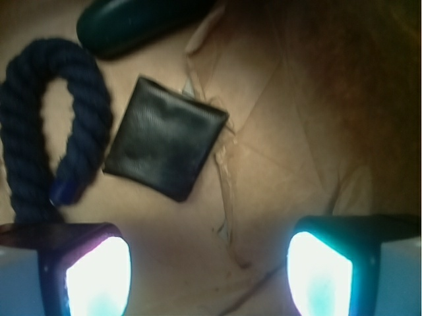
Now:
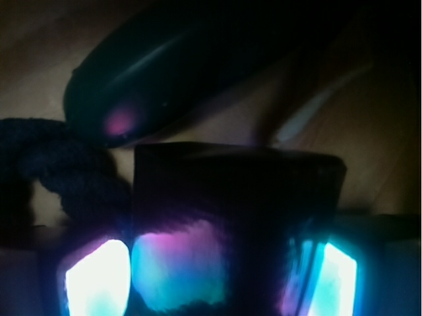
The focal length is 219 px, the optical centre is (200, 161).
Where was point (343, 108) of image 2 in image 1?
[232, 51]
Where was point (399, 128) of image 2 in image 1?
[268, 63]
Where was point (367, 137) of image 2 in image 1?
[247, 68]
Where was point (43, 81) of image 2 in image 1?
[68, 27]
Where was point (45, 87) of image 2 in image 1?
[69, 30]
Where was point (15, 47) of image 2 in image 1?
[55, 9]
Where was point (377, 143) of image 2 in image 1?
[253, 71]
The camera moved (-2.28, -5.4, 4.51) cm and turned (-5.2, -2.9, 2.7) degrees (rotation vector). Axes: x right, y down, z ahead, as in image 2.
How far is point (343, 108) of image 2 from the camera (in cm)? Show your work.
In image 1: (232, 51)
Lens distortion: too large to triangulate
Depth ≈ 6.2 cm
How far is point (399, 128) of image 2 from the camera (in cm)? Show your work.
In image 1: (268, 63)
Lens distortion: too large to triangulate
Depth ≈ 6.2 cm
